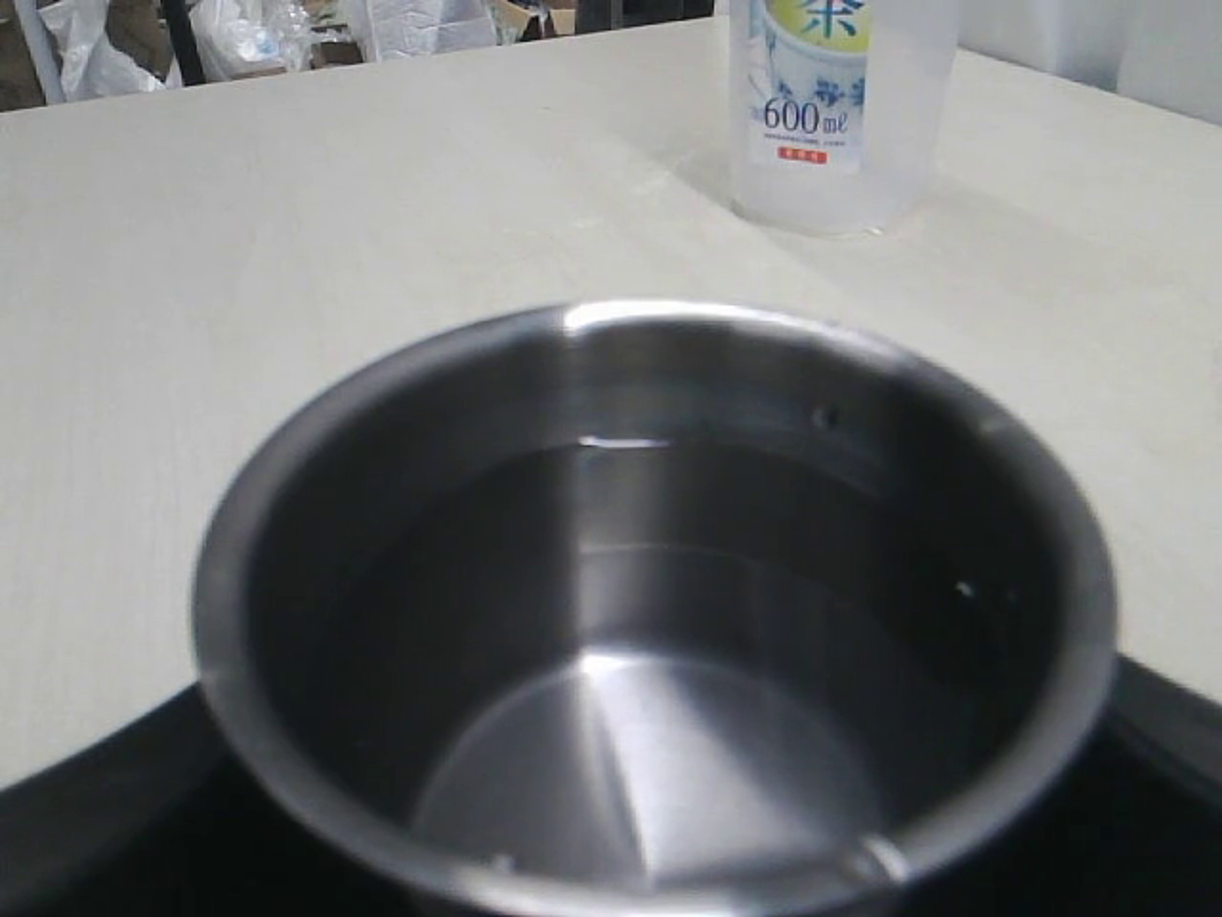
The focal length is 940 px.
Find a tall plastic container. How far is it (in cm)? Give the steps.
Location: (837, 81)
Edges: (732, 117), (938, 117)
Apparent size = 938 - 732 = 206 px
Physical size ≈ 6.9 cm
Depth = focal length * physical size / apparent size = 940 * 6.9 / 206 = 31.5 cm
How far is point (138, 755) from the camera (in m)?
0.069
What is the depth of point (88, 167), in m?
0.410
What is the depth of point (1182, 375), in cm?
25.4
